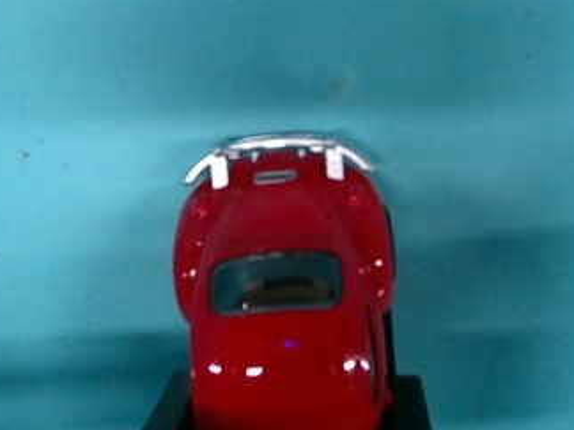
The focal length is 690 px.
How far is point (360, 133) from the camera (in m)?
0.15
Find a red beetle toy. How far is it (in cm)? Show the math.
Location: (284, 234)
Endpoints: (192, 360), (390, 360)
Span in pixels = 390 − 192 = 198 px
Physical span ≈ 3.9 cm
Depth = focal length × physical span / span in pixels = 690 × 3.9 / 198 = 13.6 cm
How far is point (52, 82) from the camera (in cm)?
14.6
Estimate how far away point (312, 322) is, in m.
0.12
